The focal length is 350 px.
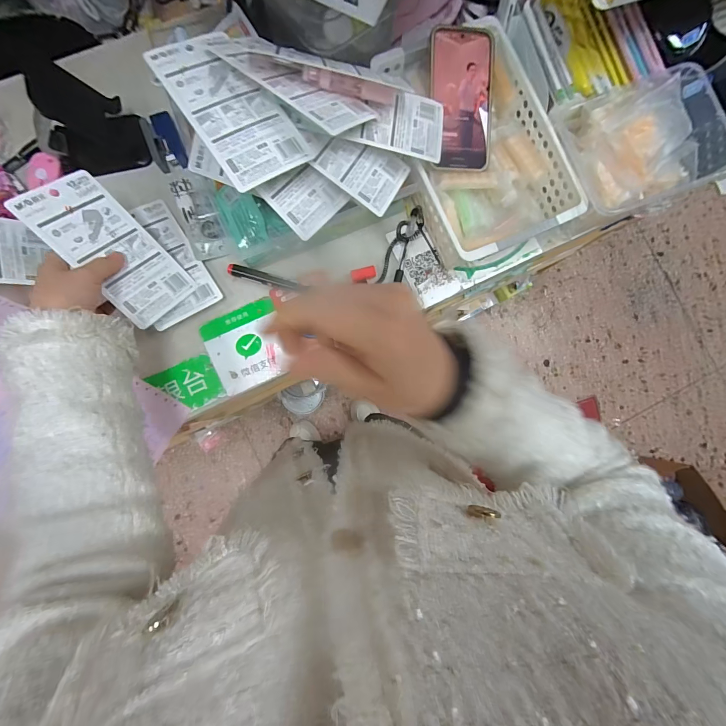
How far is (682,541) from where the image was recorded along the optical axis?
0.740 ft

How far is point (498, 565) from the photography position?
0.18 meters

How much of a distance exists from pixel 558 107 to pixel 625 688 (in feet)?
1.70

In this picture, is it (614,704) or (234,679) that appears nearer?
(614,704)

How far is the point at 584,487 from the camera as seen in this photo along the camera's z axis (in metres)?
0.27

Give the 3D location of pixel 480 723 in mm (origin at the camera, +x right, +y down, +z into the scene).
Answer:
(46, 141, 138)

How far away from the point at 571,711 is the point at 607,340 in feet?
5.20

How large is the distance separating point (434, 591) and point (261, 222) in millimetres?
398

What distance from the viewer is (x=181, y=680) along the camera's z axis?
155mm

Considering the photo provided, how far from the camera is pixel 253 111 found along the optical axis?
34.0cm

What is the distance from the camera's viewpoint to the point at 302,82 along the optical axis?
339mm

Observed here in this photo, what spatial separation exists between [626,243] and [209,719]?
1840 mm

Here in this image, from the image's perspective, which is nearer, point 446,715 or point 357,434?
point 446,715

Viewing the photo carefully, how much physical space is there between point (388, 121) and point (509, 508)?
386mm

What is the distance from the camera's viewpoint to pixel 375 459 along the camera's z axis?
1.082 feet

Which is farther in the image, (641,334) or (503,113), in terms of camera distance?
(641,334)

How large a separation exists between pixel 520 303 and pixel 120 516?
4.776 ft

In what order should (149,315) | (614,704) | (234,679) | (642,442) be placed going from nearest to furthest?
(614,704), (234,679), (149,315), (642,442)

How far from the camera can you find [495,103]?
1.414 ft

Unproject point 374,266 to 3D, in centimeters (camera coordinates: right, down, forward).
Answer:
(1.5, -12.5, 45.8)

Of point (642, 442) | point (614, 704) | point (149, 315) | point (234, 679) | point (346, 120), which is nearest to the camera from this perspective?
point (614, 704)

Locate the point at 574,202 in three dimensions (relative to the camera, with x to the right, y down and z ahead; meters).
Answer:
(0.253, -0.191, 0.422)

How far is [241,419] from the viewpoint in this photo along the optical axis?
4.311 feet
